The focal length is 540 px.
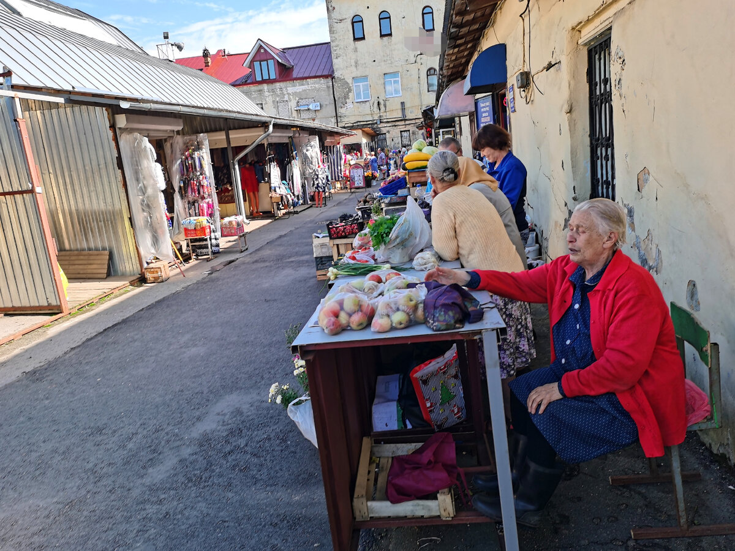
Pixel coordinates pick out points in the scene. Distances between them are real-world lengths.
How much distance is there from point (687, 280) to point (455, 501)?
1.83 meters

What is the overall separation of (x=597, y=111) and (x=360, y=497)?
4.17 m

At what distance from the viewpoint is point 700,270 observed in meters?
2.92

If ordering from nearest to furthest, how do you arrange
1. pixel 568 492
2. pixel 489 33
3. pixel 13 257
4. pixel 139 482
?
pixel 568 492
pixel 139 482
pixel 13 257
pixel 489 33

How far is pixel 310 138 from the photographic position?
65.5 feet

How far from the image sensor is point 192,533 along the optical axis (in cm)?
289

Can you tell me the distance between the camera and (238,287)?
27.9ft

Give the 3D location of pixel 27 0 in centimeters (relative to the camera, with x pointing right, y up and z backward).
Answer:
(-904, 731, -1428)

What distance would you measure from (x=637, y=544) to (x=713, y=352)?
36.9 inches

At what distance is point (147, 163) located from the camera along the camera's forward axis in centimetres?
944

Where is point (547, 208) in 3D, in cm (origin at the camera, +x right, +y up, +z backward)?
(223, 83, -663)

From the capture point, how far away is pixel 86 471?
3607 millimetres

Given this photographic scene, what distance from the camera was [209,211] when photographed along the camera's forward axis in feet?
39.4

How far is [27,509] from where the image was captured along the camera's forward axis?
3.26 metres

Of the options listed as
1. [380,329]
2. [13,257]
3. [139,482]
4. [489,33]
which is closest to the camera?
[380,329]

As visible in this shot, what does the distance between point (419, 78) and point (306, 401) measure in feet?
115

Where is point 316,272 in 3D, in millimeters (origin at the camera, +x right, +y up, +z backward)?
(-803, 43, -8445)

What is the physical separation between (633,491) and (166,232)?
8996 mm

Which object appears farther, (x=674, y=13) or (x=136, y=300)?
(x=136, y=300)

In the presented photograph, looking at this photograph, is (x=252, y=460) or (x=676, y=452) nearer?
(x=676, y=452)

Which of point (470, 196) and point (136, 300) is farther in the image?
point (136, 300)

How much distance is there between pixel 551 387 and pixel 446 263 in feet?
4.34

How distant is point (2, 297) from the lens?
25.7 feet
